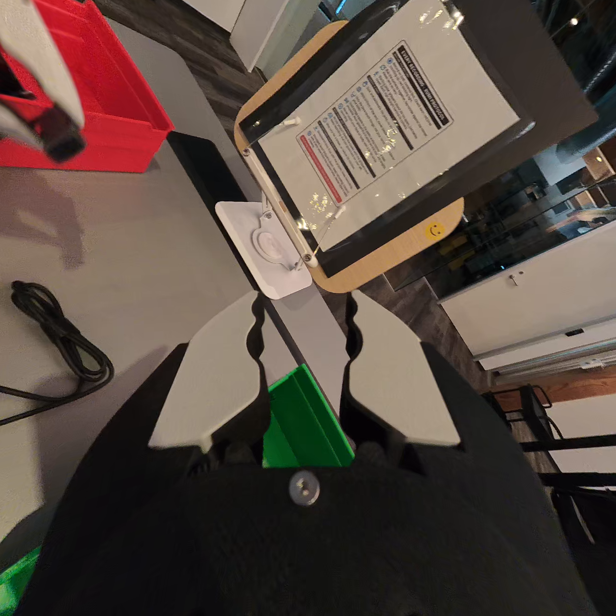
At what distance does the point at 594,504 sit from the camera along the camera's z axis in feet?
6.083

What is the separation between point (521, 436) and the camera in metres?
3.610

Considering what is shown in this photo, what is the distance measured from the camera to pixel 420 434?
0.209ft

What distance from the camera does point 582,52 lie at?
3.866 metres

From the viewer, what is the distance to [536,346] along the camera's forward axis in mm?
3266

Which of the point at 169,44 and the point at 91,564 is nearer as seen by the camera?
the point at 91,564

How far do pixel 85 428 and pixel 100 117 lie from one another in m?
0.342

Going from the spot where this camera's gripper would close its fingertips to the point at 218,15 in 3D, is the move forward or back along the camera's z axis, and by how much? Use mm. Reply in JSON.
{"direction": "forward", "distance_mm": 2360}

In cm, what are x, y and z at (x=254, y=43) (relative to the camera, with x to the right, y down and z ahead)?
(-53.5, -265.5, 259.1)

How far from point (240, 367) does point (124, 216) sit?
1.348 ft

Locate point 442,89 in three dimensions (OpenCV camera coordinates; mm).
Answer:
(171, -277, 327)

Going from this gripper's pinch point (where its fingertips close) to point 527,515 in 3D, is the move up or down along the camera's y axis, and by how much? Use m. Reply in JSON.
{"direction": "down", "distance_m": 0.047}

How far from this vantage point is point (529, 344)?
3.265 metres

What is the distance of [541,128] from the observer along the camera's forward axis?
1.135 feet

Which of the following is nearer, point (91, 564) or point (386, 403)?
point (91, 564)

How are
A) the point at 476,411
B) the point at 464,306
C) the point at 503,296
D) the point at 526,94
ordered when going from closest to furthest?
1. the point at 476,411
2. the point at 526,94
3. the point at 503,296
4. the point at 464,306

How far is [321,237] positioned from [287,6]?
11.667 ft

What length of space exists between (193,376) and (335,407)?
46.1 cm

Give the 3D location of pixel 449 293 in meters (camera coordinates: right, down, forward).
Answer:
(2.075, -0.218, 3.778)

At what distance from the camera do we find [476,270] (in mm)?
3496

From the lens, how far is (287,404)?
38.0 centimetres

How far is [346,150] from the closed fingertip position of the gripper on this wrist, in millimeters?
325

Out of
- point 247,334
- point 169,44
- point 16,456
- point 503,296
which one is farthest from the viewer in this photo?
point 503,296

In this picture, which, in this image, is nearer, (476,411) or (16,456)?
(476,411)

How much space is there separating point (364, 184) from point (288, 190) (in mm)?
117

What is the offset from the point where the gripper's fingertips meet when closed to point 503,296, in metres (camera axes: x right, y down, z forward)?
(2.541, -0.137, 3.206)

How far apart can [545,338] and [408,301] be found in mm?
1816
